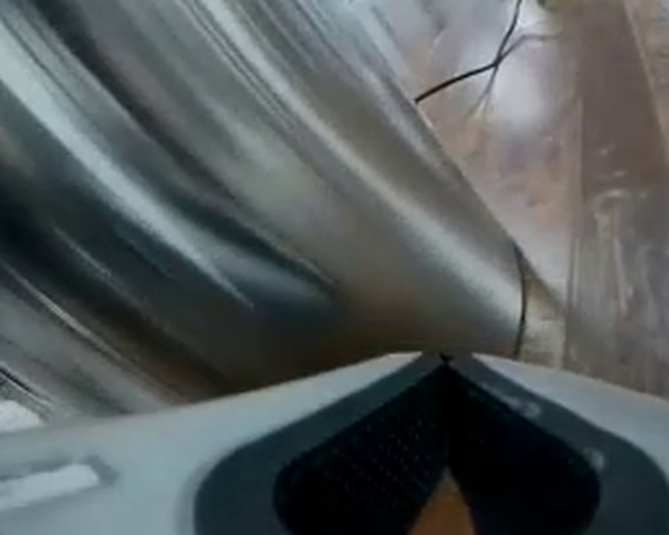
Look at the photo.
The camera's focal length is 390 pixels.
distance from the surface at (x=502, y=96) to the surface at (x=626, y=270)? Round it.
Answer: approx. 26 cm
distance from the surface at (x=639, y=345) to the surface at (x=600, y=19)? Round it.
Answer: approx. 37 cm
distance from the surface at (x=613, y=50) to the surface at (x=595, y=130)? Round it.
Answer: approx. 12 cm
Along the viewing direction, how far away is the surface at (x=600, y=19)? Round it.
Answer: approx. 30 cm
What depth would a depth sensor at the camera report for the surface at (x=520, y=153)? Round it.
Answer: approx. 28 cm
Along the camera's viewing axis, how much farther is the surface at (x=502, y=96) than the surface at (x=613, y=50)? Round it.
Answer: approx. 9 cm
how far away is the surface at (x=626, y=270) from the camera in this shot
Round it.
Answer: approx. 17 cm
